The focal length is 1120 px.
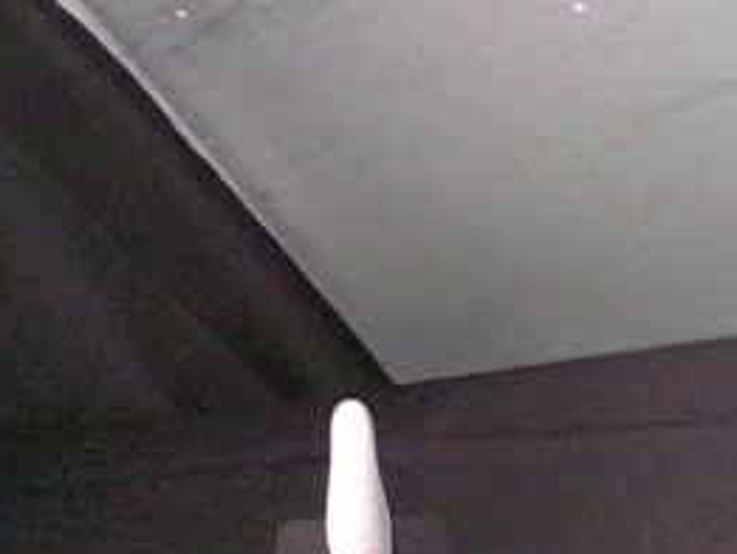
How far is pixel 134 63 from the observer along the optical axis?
3.217ft

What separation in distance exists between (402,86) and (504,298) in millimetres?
220

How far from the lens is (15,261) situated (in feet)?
3.214

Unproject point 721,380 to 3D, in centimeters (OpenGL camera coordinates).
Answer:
(12.7, -3.6, -41.9)

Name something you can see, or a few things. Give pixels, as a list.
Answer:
- white handle (351, 501)

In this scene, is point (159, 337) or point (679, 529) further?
point (159, 337)

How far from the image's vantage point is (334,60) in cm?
86.4

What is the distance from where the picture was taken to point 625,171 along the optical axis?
80.7 cm

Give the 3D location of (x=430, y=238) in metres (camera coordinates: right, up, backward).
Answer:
(0.052, 0.034, -0.957)

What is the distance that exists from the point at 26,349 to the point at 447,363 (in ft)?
1.268

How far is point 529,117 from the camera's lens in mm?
811

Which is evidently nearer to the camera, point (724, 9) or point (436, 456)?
point (436, 456)

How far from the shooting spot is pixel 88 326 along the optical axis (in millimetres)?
1015

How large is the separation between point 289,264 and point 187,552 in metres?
0.479

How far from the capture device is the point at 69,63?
37.19 inches

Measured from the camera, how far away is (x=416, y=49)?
81.7 centimetres

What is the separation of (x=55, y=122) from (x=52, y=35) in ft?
0.255

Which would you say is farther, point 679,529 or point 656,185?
point 656,185
